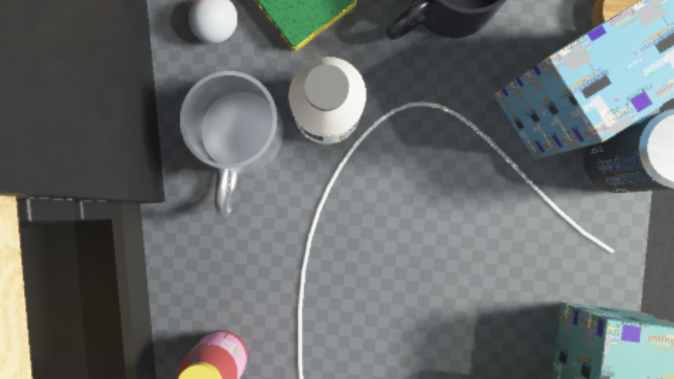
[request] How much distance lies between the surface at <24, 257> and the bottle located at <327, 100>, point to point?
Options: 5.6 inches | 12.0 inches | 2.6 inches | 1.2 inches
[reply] 12.0 inches
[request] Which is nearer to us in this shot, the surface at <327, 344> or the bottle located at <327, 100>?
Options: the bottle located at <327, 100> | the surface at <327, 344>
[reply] the bottle located at <327, 100>
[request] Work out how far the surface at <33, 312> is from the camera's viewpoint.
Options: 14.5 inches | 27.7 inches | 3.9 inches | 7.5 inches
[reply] 27.7 inches
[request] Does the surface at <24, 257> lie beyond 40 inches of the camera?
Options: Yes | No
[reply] No
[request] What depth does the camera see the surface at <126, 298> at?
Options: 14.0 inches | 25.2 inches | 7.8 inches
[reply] 25.2 inches
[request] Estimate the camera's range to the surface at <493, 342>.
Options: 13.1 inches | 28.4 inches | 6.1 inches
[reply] 28.4 inches
